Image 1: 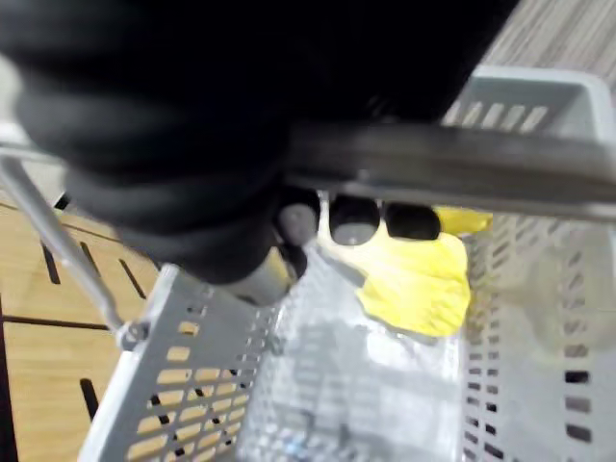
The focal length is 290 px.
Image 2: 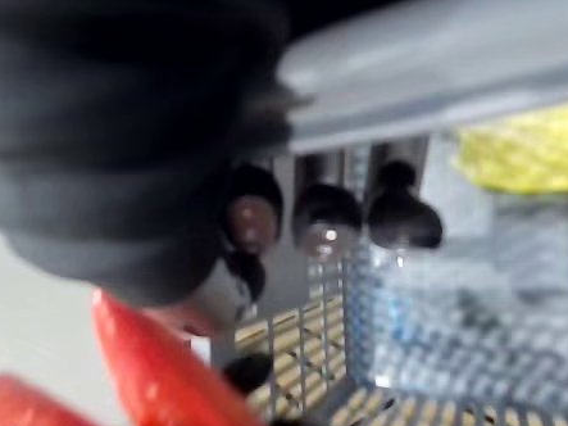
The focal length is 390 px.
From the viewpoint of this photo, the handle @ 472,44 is 0.05 meters away.
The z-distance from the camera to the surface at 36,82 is 0.04 meters.
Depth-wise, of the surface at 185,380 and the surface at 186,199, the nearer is the surface at 186,199.
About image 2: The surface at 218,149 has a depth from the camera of 0.06 meters.
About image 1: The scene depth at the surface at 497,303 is 0.25 meters.
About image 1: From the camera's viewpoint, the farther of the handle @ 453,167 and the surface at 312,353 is the surface at 312,353.
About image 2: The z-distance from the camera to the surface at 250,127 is 0.07 meters.
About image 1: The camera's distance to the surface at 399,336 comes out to 0.33 meters.
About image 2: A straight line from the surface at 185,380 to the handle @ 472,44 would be 0.11 meters long.
